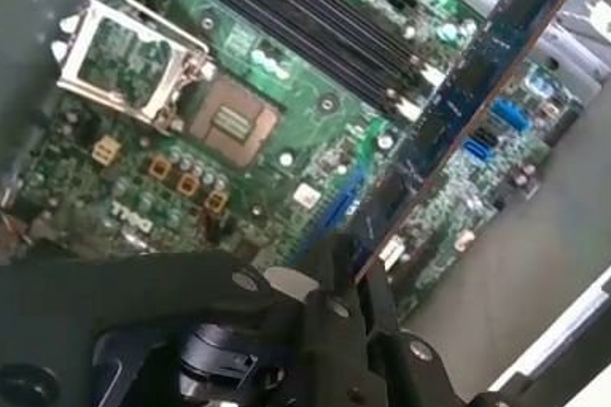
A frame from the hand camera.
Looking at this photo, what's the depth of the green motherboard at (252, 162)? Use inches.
14.2
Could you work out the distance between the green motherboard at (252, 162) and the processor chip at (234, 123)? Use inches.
1.0
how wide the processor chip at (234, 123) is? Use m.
0.039
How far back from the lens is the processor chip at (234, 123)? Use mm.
350
